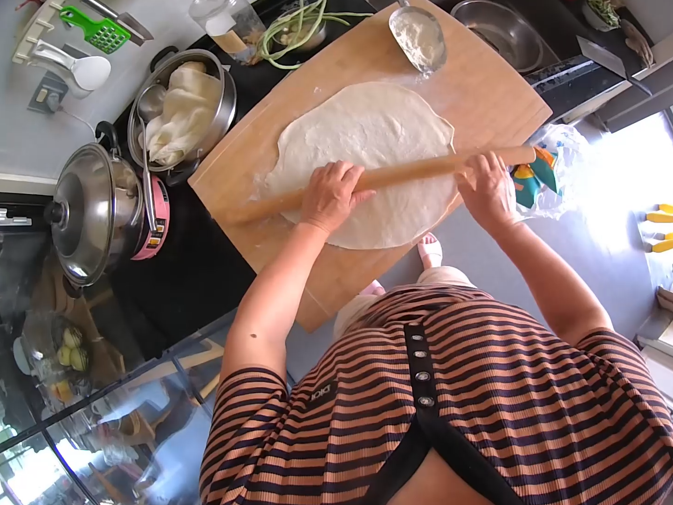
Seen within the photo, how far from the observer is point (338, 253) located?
19.36 inches

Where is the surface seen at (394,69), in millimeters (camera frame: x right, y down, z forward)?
(107, -349, 460)

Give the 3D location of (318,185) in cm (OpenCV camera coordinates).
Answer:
(-2.8, -10.0, 42.3)

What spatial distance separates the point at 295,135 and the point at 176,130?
0.25 meters

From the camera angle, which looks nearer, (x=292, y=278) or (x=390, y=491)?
(x=390, y=491)

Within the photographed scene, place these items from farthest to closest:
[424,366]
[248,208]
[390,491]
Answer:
[248,208], [424,366], [390,491]

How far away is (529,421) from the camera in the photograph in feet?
0.45

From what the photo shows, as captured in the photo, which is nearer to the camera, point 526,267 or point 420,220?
point 526,267

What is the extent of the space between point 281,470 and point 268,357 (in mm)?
154

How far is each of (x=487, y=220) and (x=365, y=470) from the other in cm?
33.7

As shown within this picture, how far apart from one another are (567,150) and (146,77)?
989mm

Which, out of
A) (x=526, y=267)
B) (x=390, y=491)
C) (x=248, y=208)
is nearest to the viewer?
(x=390, y=491)

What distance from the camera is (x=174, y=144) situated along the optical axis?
0.47 m

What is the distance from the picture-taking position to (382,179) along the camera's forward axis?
1.410 feet

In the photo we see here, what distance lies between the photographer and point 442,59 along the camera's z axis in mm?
411

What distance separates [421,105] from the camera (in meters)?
0.45

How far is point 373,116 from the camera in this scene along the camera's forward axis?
0.46 m

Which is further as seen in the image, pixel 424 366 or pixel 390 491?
pixel 424 366

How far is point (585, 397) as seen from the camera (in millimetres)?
131

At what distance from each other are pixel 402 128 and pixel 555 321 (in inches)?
15.31

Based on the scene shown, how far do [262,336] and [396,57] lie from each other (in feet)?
1.75

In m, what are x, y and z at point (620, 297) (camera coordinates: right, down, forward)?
(1.457, 0.240, 0.915)

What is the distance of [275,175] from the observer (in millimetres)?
494
